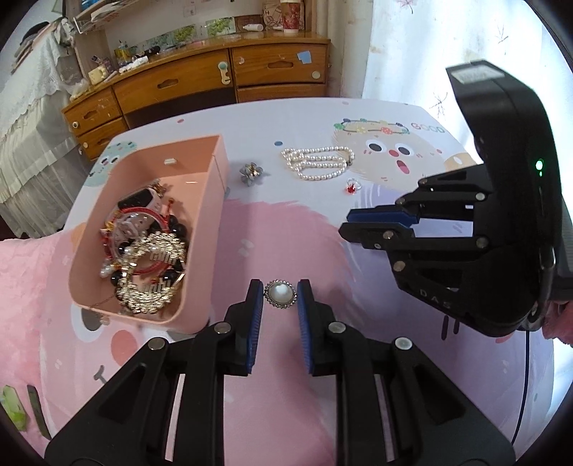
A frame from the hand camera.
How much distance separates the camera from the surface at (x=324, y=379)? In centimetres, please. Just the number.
12.4

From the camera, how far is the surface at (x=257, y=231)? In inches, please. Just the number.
7.7

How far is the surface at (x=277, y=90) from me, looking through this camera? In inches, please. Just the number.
28.2

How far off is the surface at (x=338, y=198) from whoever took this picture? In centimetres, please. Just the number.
21.6

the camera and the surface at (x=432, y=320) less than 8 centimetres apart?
No

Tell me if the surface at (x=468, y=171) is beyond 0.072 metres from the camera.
Yes

